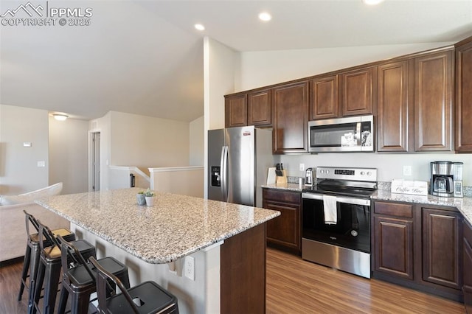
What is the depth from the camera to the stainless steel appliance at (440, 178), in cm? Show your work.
Edges: (441, 161), (441, 196)
True size parallel to the image plane ~ 35.6 cm
Size in pixels = 196 - 161 = 35 px
Focal length ~ 240 px
Distance from the camera = focal length * true size / size in pixels = 240 * 35.6 / 35 = 244.1 cm
